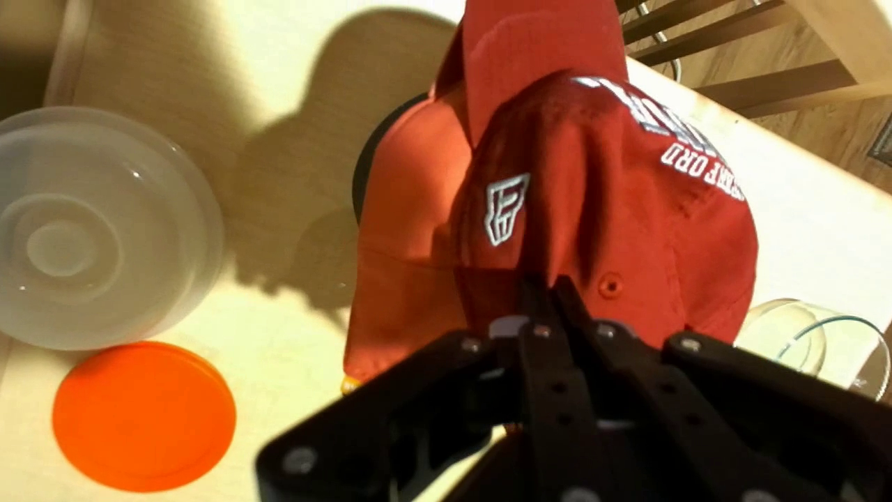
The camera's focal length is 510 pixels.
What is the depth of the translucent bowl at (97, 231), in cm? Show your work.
True size ≈ 18.6 cm
Opposite edges: (112, 113), (112, 345)
Apparent size = 345 - 113 = 232 px
Depth = focal length · true size / apparent size = 510 · 18.6 / 232 = 40.9 cm
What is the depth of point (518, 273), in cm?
16.8
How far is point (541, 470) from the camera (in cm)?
7.4
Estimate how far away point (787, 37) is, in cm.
134.9
